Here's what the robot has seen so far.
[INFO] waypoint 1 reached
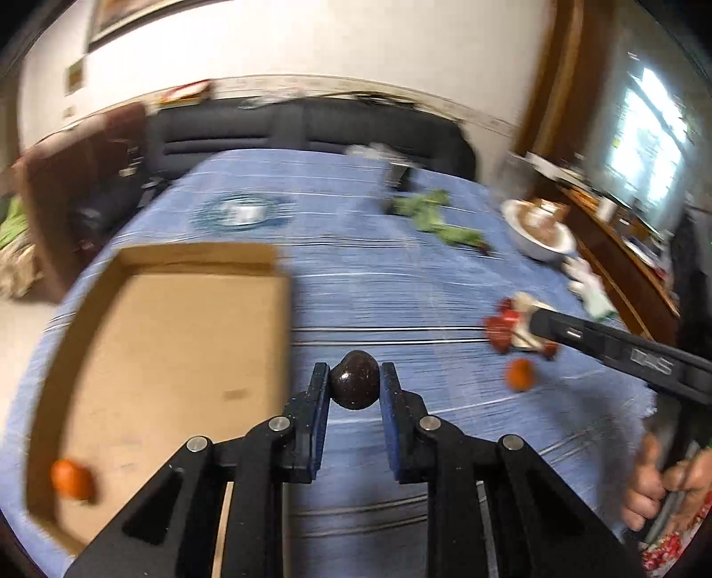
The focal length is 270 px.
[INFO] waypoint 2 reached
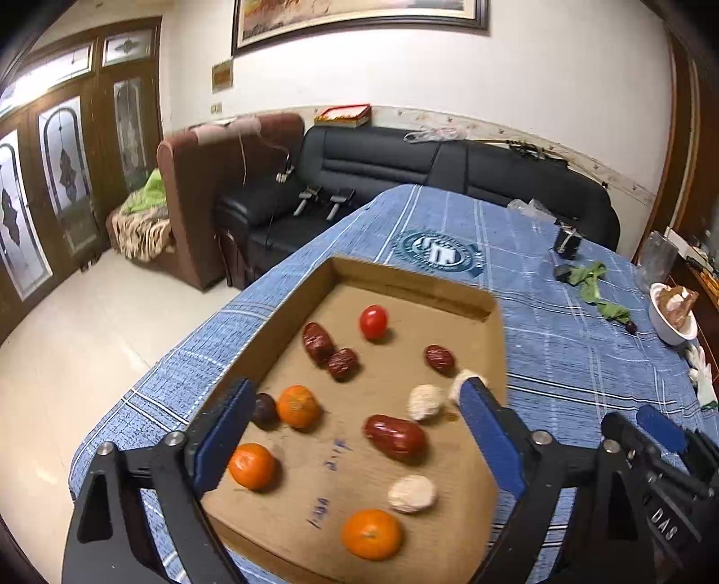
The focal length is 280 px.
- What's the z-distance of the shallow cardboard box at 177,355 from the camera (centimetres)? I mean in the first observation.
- It's about 18.9 cm away.
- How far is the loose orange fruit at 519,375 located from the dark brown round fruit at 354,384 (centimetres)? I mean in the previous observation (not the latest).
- I get 19.2 cm.
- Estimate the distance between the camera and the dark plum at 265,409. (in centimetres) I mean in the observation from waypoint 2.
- About 18.8 cm.
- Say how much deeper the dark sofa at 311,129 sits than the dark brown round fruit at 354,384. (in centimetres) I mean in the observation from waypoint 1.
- The dark sofa at 311,129 is 98.3 cm farther back.
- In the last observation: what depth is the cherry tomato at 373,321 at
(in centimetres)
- Depth: 25.6 cm.
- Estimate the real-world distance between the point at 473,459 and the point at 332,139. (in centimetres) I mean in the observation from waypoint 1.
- Around 133.2 cm, point to point.
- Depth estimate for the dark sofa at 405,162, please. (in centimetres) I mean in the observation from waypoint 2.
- The depth is 125.0 cm.
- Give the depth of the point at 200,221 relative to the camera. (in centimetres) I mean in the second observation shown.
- 123.4 cm from the camera.
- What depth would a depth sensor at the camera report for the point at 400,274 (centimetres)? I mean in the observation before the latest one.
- About 31.3 cm.
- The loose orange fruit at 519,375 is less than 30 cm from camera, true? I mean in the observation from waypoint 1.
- Yes.
